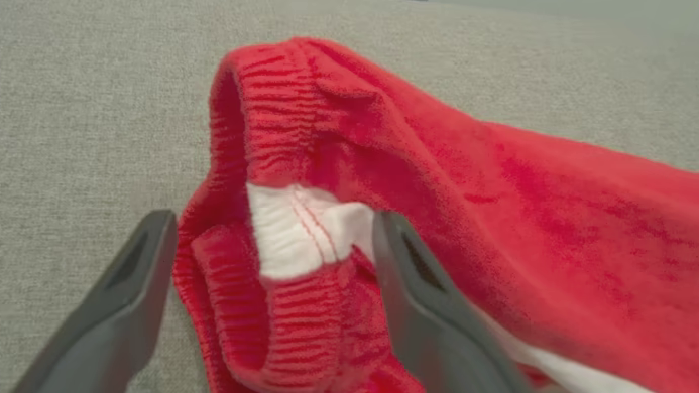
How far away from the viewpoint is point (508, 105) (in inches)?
11.68

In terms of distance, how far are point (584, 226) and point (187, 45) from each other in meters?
0.21

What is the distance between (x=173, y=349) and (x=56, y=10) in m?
0.22

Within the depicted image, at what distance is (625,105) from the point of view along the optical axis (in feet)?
1.09

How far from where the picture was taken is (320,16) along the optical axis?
0.33 m

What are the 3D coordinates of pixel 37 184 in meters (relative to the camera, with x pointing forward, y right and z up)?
(0.177, -0.122, 0.005)

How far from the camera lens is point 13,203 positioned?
0.17 meters

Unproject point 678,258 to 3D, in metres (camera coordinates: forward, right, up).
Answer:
(0.164, 0.097, -0.019)

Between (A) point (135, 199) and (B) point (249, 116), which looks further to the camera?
(A) point (135, 199)

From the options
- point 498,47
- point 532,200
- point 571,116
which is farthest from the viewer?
point 498,47

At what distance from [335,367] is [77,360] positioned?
63mm

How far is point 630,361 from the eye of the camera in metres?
0.14

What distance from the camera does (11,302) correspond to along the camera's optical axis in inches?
5.74

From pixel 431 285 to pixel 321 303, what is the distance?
0.03 m

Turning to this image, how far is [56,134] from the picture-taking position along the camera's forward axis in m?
0.20

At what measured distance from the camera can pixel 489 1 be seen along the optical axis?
0.75m

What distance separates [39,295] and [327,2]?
0.897 ft

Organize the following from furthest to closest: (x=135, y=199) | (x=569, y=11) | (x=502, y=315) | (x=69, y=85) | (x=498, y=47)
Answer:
(x=569, y=11) > (x=498, y=47) > (x=69, y=85) > (x=135, y=199) > (x=502, y=315)

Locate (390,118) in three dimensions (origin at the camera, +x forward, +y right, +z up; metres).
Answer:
(0.116, 0.009, 0.018)

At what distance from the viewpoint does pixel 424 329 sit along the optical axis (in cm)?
8.3

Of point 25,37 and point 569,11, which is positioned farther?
point 569,11

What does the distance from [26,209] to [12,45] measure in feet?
0.38

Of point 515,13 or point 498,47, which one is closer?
point 498,47
